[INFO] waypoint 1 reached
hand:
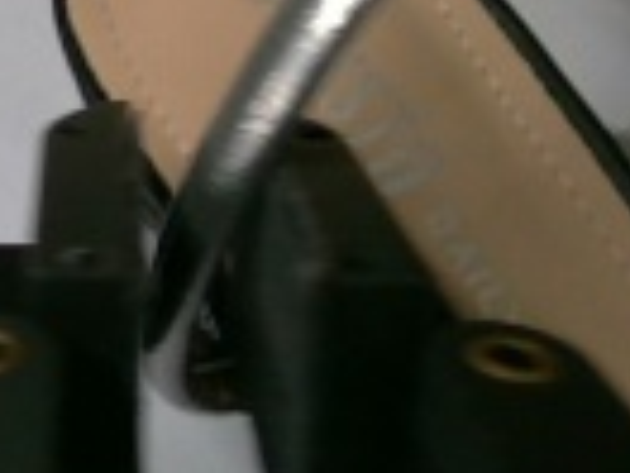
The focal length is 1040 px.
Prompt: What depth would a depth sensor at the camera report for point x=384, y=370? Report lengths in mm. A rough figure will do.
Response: 75 mm

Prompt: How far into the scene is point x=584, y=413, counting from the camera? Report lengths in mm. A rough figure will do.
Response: 68 mm

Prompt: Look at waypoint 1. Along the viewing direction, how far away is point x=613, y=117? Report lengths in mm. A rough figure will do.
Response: 182 mm

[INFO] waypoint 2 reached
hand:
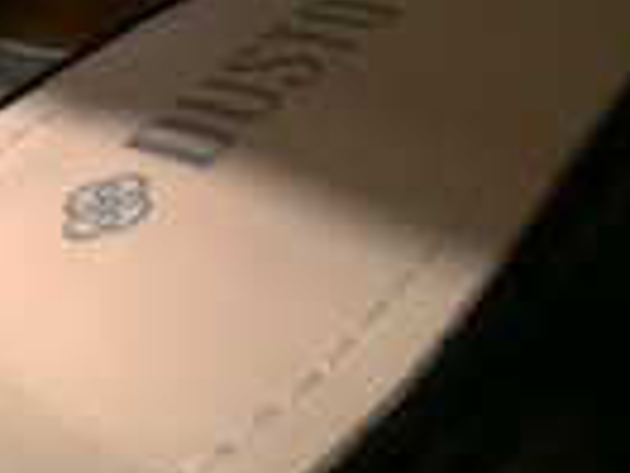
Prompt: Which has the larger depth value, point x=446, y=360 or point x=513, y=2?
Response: Point x=513, y=2

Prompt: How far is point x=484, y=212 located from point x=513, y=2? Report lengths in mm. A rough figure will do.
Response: 28 mm

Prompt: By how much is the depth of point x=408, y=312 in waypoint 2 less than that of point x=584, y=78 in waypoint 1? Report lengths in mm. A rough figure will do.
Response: 119 mm

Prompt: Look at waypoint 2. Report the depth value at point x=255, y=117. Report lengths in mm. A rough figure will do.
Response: 82 mm

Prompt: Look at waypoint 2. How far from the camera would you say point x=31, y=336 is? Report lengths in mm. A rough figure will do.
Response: 67 mm

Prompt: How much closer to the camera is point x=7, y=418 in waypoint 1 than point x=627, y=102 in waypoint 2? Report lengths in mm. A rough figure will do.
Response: 21 mm

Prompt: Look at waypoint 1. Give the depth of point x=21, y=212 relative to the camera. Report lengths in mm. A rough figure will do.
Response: 176 mm

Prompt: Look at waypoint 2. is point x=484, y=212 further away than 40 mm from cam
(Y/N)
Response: Y

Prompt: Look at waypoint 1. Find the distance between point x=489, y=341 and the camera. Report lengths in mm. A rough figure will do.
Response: 73 mm

